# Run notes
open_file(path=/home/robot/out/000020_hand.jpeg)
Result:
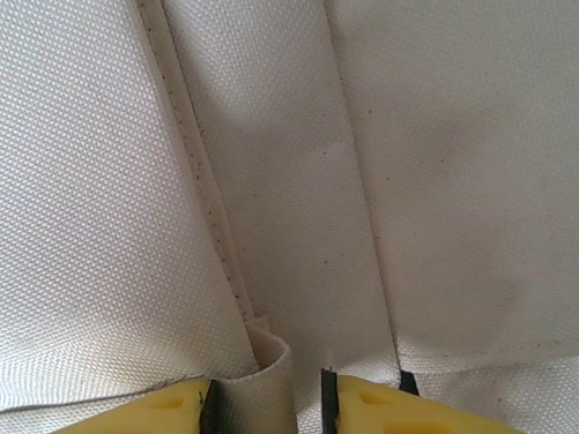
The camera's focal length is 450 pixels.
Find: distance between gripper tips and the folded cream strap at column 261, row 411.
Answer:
5mm
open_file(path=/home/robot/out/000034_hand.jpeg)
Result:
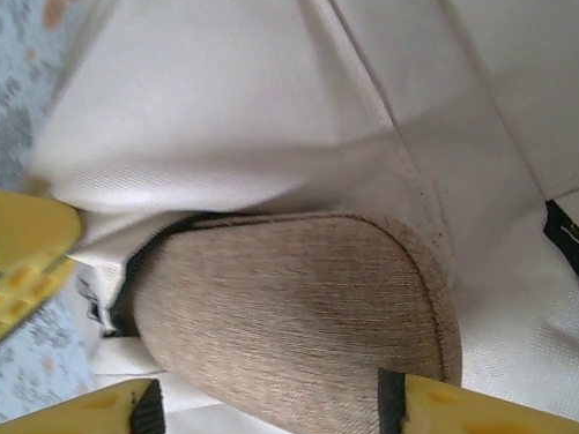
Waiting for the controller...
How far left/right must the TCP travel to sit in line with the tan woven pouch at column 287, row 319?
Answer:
5mm right
